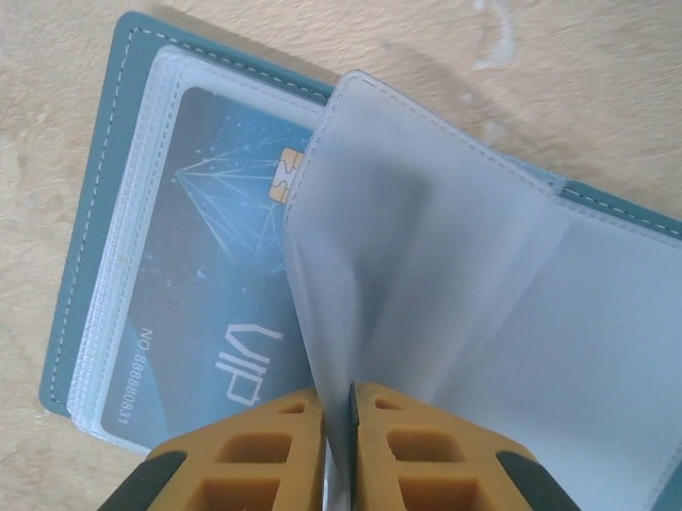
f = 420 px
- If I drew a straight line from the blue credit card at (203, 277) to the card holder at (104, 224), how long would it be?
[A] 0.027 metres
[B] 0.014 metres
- A
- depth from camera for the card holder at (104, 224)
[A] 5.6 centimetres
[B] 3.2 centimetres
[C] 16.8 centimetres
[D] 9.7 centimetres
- D
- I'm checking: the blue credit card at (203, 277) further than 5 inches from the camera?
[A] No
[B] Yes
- A
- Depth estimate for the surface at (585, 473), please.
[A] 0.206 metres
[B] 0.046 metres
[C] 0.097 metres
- C
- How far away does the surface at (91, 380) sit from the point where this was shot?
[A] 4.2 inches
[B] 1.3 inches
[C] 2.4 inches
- A
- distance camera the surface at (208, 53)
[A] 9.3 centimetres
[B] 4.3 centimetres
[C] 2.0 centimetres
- A
